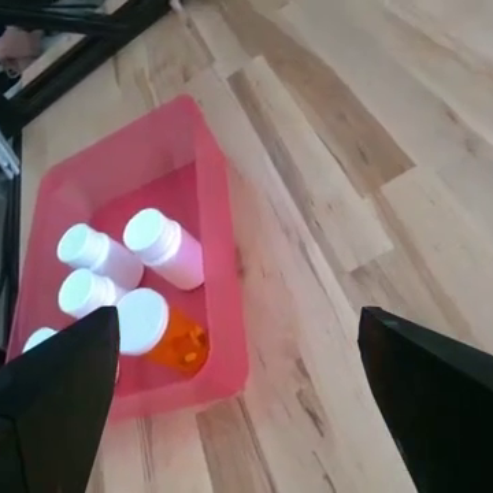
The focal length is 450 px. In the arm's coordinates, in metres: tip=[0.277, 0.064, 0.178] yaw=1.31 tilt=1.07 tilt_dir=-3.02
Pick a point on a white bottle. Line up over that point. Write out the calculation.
White bottle: at (160, 241)
Spot straight below the gripper: (420, 443)
Error right in the image ≈ -0.128 m
Error up in the image ≈ 0.138 m
Image right, in the arm's axes = (cos(yaw), sin(yaw)) = (cos(1.31), sin(1.31)) = (0.258, 0.966)
Image up, in the arm's axes = (-sin(yaw), cos(yaw)) = (-0.966, 0.258)
Move = error right × image right + error up × image up = -0.128 × (0.258, 0.966) + 0.138 × (-0.966, 0.258) = (-0.166, -0.088) m
New position = tip + move = (0.277, 0.064) + (-0.166, -0.088) = (0.111, -0.024) m
Distance to move = √((-0.166)² + (-0.088)²) = 0.188 m
Lined up before moving (within 0.02 m)? 0.188 ≥ 0.02, so no
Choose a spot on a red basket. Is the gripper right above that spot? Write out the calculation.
Red basket: at (155, 166)
Spot straight below the gripper: (420, 443)
Error right in the image ≈ -0.178 m
Error up in the image ≈ 0.273 m
Image right, in the arm's axes = (cos(yaw), sin(yaw)) = (cos(1.31), sin(1.31)) = (0.258, 0.966)
Image up, in the arm's axes = (-sin(yaw), cos(yaw)) = (-0.966, 0.258)
Move = error right × image right + error up × image up = -0.178 × (0.258, 0.966) + 0.273 × (-0.966, 0.258) = (-0.310, -0.102) m
New position = tip + move = (0.277, 0.064) + (-0.310, -0.102) = (-0.033, -0.038) m
Distance to move = √((-0.310)² + (-0.102)²) = 0.326 m
Lined up (within 0.02 m)? 0.326 ≥ 0.02, so no
